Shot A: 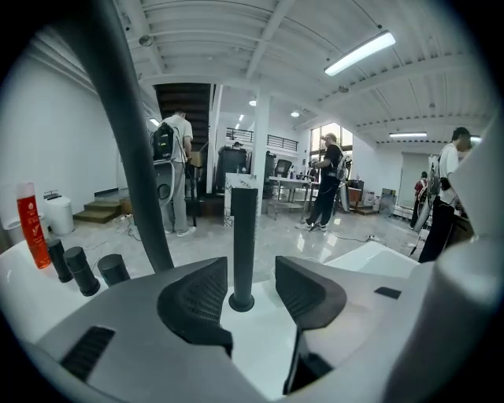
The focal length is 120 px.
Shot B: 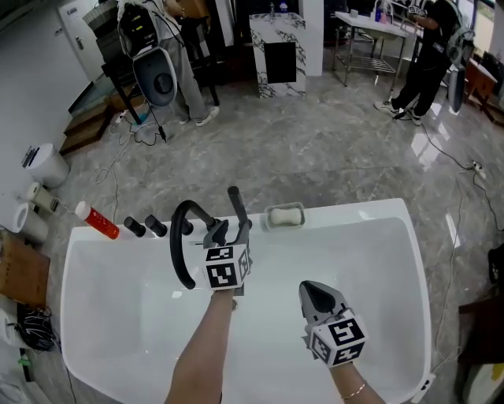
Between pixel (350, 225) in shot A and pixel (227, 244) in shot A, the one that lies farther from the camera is pixel (350, 225) in shot A.
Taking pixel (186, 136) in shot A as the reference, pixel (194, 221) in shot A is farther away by 0.5 metres.
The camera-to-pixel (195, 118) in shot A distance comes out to 2.8 metres.
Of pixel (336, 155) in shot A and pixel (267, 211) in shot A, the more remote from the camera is pixel (267, 211) in shot A.
